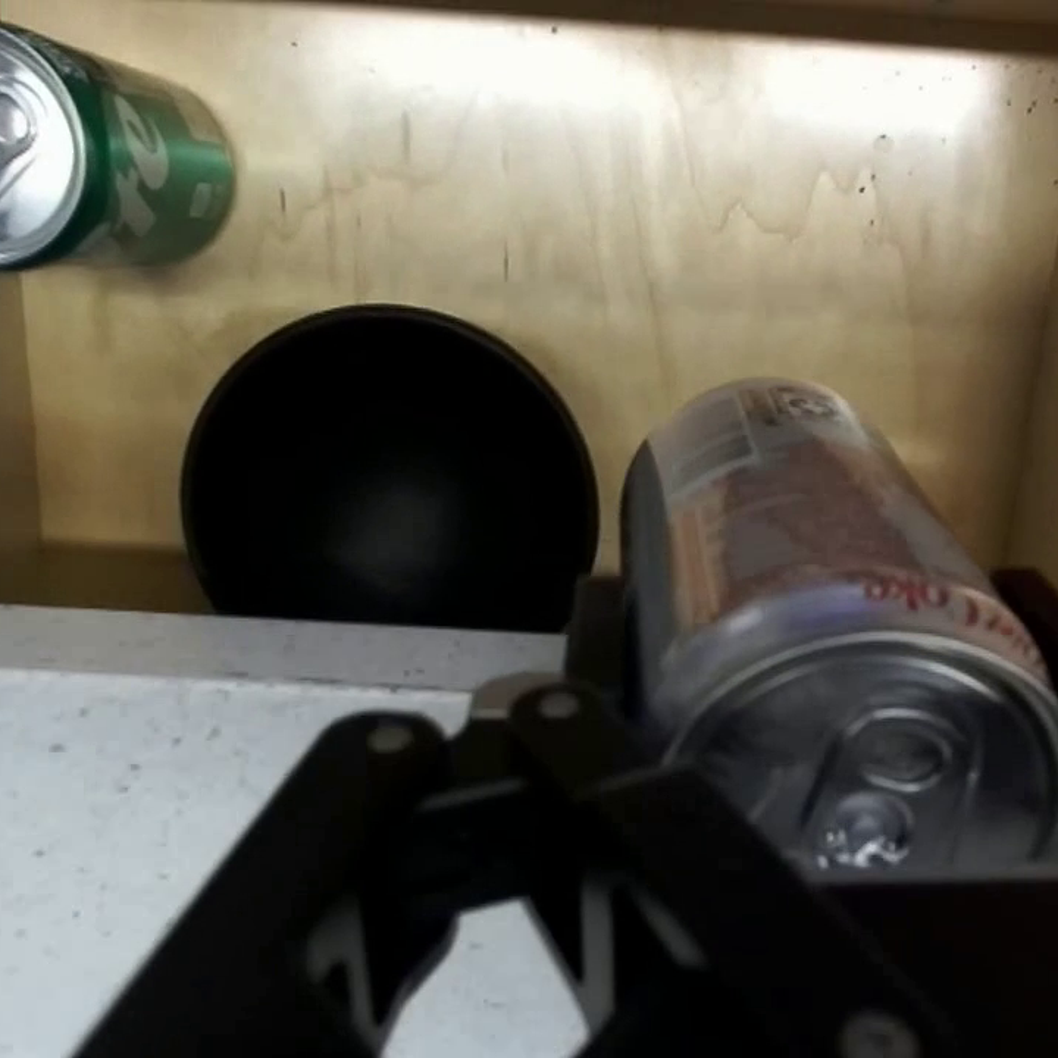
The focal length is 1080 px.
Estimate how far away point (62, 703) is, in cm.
22.6
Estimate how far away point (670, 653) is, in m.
0.135
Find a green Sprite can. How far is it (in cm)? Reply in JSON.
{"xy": [146, 162], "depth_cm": 27.1}
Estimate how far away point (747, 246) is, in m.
0.349
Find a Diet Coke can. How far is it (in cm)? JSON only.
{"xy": [822, 572], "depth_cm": 13.4}
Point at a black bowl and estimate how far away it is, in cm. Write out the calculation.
Location: (390, 469)
Endpoints: (186, 452), (594, 476)
Span in the image = √((594 - 186)² + (476 - 452)²) = 409 px
Physical span ≈ 11.8 cm
Depth = focal length · physical span / span in the image = 1080 · 11.8 / 409 = 31.2 cm
